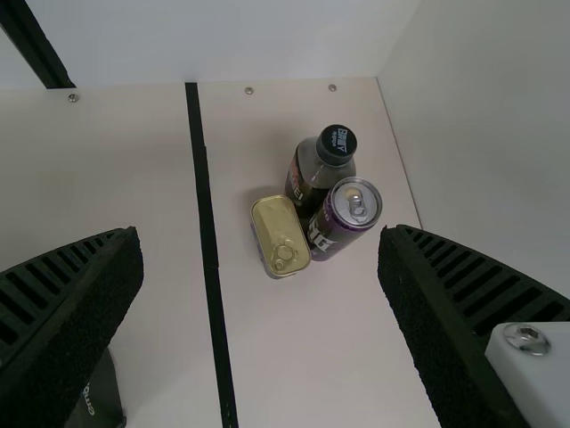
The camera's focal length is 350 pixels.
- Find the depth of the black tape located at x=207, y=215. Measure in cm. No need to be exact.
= 48
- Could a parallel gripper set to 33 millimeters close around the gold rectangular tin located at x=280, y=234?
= No
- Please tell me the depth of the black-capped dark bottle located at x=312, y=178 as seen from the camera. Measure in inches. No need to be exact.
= 15
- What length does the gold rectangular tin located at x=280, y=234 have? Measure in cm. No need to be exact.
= 10
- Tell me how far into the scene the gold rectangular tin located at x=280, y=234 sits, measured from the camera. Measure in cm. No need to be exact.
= 43
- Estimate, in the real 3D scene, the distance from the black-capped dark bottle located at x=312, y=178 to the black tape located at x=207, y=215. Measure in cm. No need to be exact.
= 17
